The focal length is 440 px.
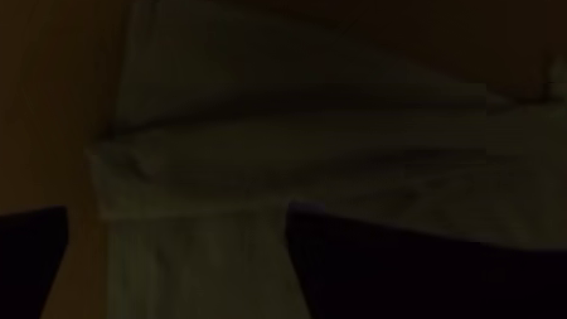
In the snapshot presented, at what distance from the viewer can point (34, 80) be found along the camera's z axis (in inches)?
7.24

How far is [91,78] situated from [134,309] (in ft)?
0.382

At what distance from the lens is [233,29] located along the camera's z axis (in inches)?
9.46

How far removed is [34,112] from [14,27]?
48 mm

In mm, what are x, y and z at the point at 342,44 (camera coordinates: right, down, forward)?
(40, -73, 275)

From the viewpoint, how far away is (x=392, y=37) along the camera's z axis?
11.85 inches

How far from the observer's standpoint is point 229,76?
233 mm

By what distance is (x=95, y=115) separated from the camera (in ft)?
0.645

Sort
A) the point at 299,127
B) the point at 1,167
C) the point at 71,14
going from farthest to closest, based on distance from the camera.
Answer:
the point at 299,127
the point at 71,14
the point at 1,167

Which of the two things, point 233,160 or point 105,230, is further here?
point 233,160

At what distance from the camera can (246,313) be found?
0.708 feet

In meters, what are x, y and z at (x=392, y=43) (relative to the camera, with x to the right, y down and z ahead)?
(0.081, -0.080, 0.300)

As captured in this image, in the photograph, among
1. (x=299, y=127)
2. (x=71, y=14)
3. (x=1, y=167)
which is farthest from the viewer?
(x=299, y=127)

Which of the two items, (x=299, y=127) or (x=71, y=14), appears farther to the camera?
(x=299, y=127)

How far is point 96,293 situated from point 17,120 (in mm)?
91

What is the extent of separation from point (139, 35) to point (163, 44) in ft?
0.045

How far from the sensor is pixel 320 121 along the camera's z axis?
25.1 cm

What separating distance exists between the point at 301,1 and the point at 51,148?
17.7 centimetres

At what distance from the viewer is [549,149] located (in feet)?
1.129

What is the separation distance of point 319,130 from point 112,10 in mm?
132

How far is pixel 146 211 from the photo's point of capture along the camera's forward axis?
0.660 ft

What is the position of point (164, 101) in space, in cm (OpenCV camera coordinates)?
(-6.0, -2.9, 21.4)

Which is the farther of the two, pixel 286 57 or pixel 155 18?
pixel 286 57
